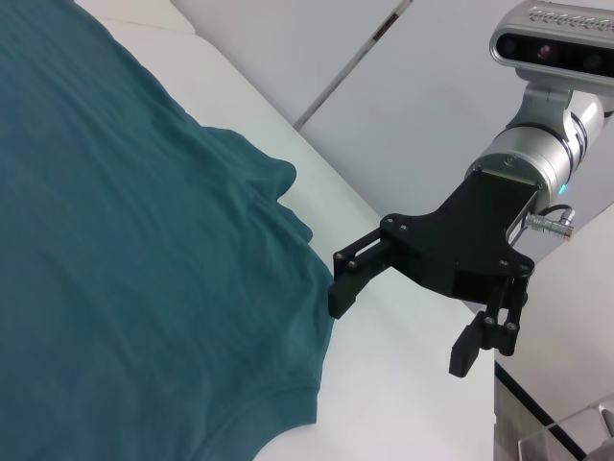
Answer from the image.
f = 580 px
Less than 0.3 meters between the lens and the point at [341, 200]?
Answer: no
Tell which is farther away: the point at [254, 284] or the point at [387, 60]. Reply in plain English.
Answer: Comparing how far the point at [254, 284] and the point at [387, 60] are from the camera, the farther is the point at [387, 60].
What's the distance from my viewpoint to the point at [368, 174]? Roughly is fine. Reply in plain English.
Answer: The z-distance from the camera to the point at [368, 174] is 0.80 meters.
